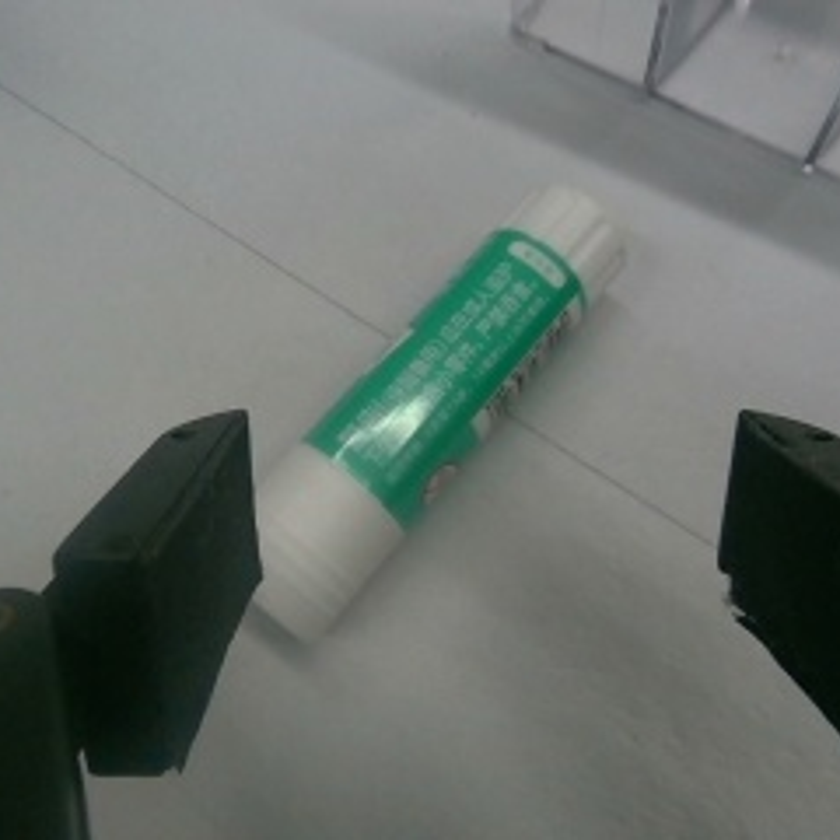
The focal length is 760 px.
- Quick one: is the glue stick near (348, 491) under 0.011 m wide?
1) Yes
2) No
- 2
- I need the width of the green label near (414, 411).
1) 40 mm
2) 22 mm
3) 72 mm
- 2
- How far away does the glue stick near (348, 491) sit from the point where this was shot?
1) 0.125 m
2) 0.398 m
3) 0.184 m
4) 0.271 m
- 1
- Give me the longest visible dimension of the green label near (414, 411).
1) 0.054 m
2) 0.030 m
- 1
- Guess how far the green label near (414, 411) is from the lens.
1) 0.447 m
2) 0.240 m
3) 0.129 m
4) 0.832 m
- 3
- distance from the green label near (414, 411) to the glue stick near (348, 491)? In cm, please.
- 1.8 cm
